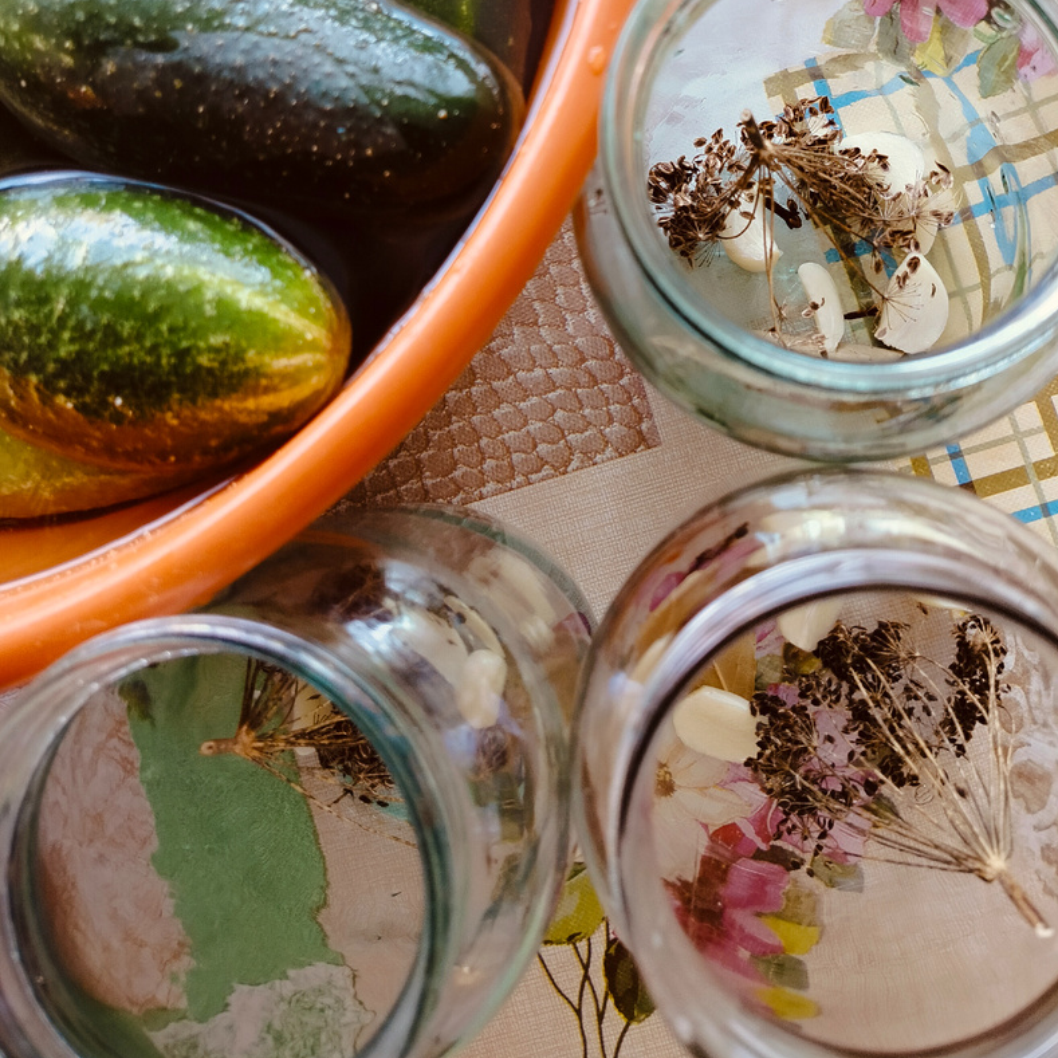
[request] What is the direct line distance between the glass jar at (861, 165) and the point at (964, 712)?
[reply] 4.3 in
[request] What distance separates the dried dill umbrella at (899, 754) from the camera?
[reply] 15.0 in
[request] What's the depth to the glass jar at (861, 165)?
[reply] 15.6 in
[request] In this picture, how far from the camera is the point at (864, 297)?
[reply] 15.8 in
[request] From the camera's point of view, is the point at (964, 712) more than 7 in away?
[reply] yes
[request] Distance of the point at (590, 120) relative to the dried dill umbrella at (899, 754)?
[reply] 5.4 in
